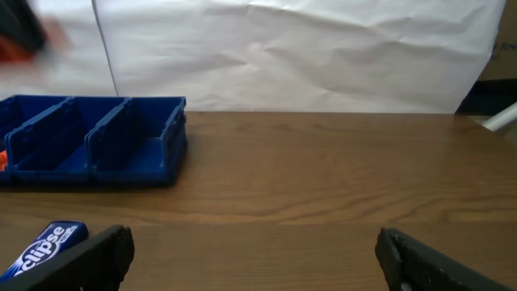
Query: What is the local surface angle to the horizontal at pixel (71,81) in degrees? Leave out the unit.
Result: 90
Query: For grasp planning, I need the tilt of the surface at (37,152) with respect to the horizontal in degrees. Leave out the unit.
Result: 87
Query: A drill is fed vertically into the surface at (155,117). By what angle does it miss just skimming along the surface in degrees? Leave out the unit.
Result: 7
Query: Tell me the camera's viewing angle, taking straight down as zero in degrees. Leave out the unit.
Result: 60
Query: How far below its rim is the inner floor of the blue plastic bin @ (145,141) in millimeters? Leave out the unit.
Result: 79
